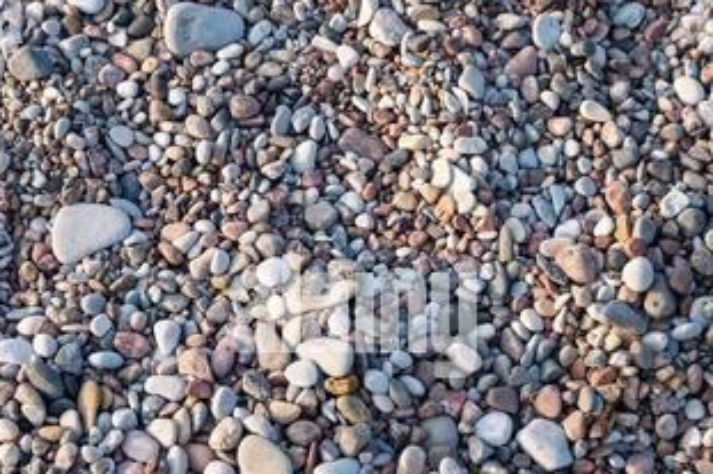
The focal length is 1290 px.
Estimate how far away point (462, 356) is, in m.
2.158
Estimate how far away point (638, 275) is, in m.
2.158
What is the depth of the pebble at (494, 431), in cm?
212.9
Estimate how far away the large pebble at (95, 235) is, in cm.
225.0
